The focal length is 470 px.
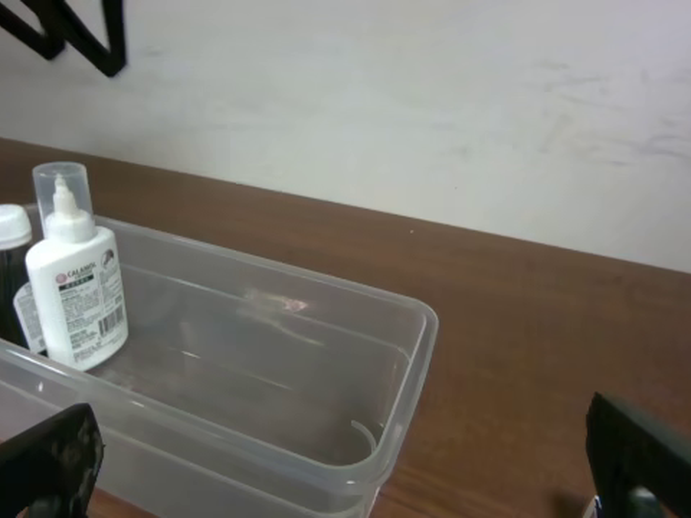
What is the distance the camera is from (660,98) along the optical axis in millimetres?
493

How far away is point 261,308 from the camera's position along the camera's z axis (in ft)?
1.028

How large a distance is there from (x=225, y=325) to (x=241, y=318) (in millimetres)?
18

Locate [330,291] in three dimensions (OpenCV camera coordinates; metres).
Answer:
(-0.010, 0.020, 0.287)

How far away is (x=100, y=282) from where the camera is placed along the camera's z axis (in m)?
0.316

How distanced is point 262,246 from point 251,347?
0.224 m

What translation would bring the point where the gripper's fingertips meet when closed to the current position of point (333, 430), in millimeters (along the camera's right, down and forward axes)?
(-4, 80, 215)

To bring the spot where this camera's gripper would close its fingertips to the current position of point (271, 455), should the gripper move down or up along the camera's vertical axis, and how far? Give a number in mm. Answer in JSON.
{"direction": "down", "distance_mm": 42}

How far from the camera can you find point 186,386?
33.0 cm

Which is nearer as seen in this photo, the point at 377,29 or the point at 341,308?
the point at 341,308

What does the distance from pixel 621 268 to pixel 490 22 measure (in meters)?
0.322

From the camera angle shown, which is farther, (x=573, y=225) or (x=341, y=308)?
(x=573, y=225)

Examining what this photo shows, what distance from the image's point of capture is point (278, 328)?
31.6 cm

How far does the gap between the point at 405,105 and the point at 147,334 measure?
0.405m

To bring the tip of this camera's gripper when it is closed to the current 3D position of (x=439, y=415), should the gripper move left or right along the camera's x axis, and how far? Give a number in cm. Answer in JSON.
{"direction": "right", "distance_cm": 7.1}

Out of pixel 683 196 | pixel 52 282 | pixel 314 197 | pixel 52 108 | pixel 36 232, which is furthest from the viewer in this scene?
pixel 52 108

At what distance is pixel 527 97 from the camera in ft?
1.750

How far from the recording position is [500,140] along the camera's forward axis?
564 millimetres

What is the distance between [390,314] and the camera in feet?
0.910

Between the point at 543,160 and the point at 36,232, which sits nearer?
the point at 36,232

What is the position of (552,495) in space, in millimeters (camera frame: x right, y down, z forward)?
(124, 143, 286)

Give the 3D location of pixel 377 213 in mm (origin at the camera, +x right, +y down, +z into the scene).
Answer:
(44, -63, 654)

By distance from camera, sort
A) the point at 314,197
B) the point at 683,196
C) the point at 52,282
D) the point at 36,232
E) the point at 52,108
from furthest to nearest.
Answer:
the point at 52,108
the point at 314,197
the point at 683,196
the point at 36,232
the point at 52,282

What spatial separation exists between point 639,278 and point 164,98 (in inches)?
26.78

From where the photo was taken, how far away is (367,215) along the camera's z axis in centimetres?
64.7

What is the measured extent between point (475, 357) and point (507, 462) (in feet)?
0.341

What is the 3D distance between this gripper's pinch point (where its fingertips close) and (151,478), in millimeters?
177
